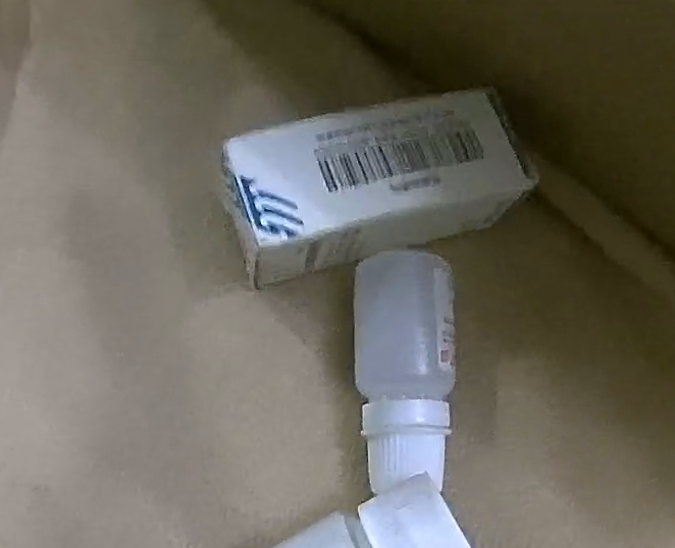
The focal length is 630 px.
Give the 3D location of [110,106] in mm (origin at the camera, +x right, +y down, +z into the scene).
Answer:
(-65, -52, 172)

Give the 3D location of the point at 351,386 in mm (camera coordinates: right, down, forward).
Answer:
(3, 25, 141)

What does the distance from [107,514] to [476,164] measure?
12.0 cm

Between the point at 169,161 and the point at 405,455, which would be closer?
the point at 405,455

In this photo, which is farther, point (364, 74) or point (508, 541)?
point (364, 74)

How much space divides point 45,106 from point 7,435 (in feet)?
0.322

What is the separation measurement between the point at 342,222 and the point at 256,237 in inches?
0.72

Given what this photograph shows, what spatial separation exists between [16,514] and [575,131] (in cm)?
16.5

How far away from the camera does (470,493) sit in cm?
13.0

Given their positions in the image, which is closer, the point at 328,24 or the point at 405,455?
the point at 405,455

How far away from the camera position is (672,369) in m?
0.141

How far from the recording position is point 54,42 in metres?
0.183

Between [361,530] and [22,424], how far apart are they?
0.096 metres

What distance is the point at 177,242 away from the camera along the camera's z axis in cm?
15.7

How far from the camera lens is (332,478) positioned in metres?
0.133

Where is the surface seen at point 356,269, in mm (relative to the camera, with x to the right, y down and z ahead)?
(4, -1, 144)

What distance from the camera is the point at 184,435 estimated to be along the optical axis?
0.142 meters

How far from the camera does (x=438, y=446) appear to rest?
0.126 metres

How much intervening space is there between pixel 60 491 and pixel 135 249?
0.064 m

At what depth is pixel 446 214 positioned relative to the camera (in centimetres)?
14.2

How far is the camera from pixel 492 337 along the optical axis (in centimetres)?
14.4
